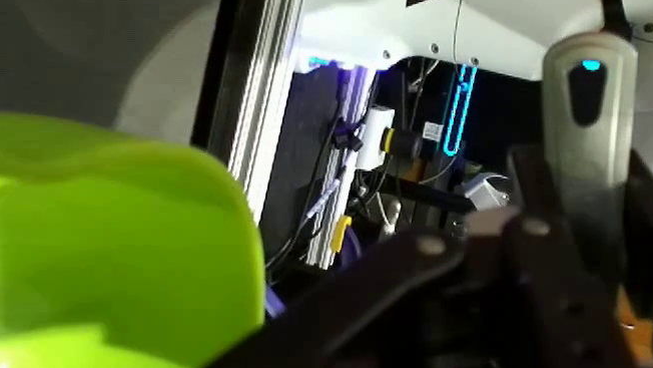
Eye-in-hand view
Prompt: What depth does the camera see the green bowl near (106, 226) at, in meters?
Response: 0.193 m or so.

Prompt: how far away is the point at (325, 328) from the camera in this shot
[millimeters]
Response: It's roughly 102 mm from the lens.

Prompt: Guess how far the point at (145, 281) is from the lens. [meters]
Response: Estimated at 0.209 m.

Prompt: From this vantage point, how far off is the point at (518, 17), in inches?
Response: Around 22.6 in.

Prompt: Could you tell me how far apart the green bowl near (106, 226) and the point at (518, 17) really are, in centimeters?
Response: Straight line: 45.7 cm.

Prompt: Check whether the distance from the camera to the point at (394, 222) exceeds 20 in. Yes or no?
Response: Yes

